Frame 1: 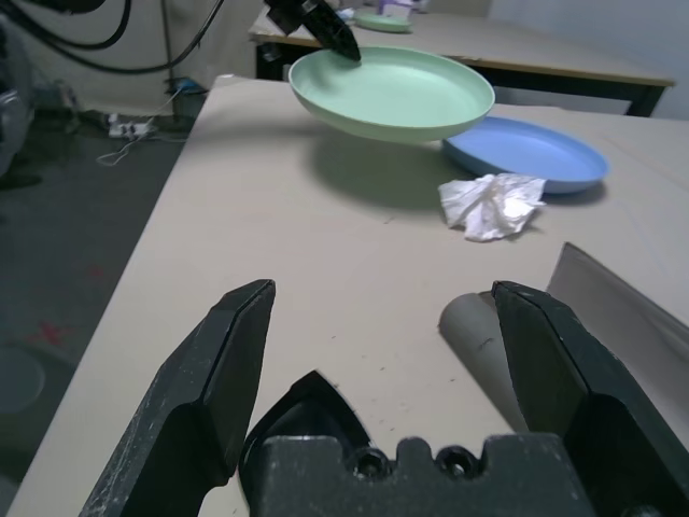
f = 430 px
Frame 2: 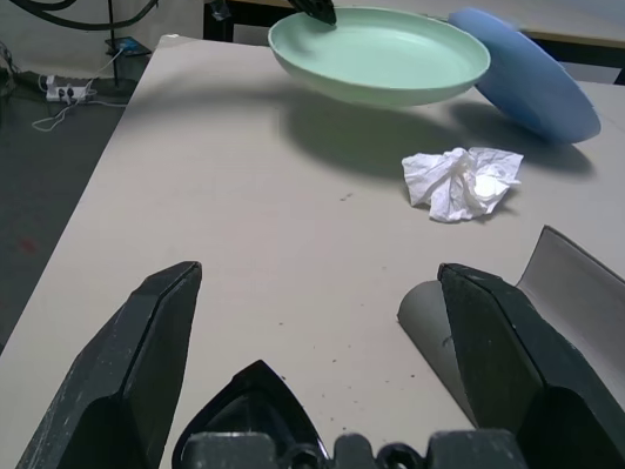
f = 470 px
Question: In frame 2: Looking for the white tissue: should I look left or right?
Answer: right

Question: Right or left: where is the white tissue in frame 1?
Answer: right

